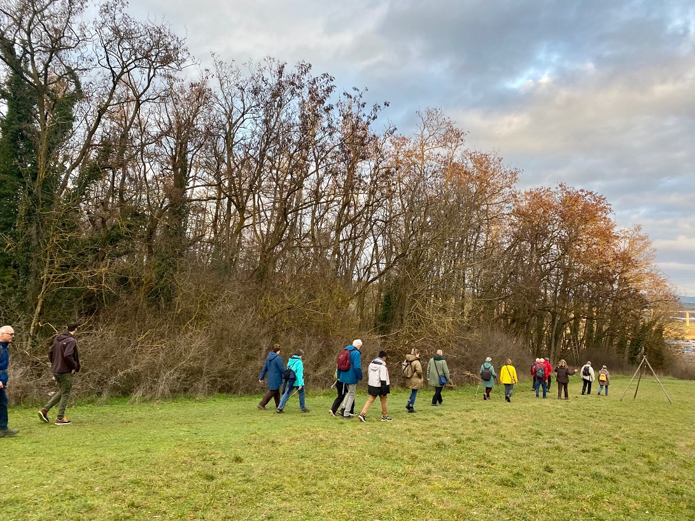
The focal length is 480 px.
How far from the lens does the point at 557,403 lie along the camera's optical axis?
17202mm

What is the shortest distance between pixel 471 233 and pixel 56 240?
71.9 feet

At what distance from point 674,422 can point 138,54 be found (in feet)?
74.5

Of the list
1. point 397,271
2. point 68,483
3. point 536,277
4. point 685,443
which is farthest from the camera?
point 536,277

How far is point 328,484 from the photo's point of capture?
613cm

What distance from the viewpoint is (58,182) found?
54.5 feet

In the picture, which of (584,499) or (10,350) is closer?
(584,499)

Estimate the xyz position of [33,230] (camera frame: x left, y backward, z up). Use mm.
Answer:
(10184, -15602, 971)

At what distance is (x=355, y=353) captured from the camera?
11.4 metres

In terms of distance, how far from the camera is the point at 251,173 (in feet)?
78.3

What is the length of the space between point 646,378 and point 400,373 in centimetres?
3020

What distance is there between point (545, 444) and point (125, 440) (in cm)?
760

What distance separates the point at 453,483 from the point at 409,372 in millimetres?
6900

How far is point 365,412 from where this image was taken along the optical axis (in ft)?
37.1

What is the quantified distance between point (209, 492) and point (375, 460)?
2.76 meters

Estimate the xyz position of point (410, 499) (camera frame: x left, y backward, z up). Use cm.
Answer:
(-75, -570, -282)

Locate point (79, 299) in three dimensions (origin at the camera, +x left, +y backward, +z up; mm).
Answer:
(9241, -16623, -1340)

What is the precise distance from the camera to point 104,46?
18.8 meters

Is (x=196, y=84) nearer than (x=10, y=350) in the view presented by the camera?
No

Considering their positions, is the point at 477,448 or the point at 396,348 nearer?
the point at 477,448

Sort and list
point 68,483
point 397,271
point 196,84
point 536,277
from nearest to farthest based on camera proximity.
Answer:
1. point 68,483
2. point 196,84
3. point 397,271
4. point 536,277

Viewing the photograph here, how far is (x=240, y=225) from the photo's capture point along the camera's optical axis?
2365 centimetres

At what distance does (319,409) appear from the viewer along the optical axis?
13234mm
